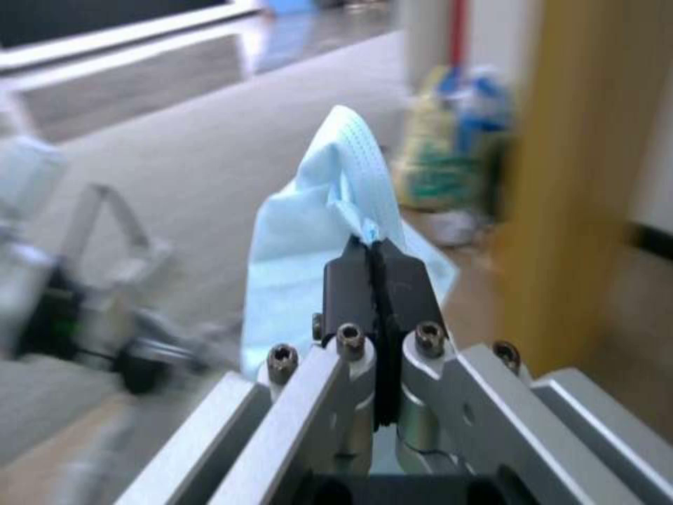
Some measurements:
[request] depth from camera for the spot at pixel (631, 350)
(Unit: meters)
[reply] About 0.644 m from the camera.
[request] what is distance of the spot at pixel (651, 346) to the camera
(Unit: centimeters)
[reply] Its depth is about 64.5 cm.
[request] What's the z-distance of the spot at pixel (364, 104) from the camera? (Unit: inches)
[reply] Looks like 72.9 in.
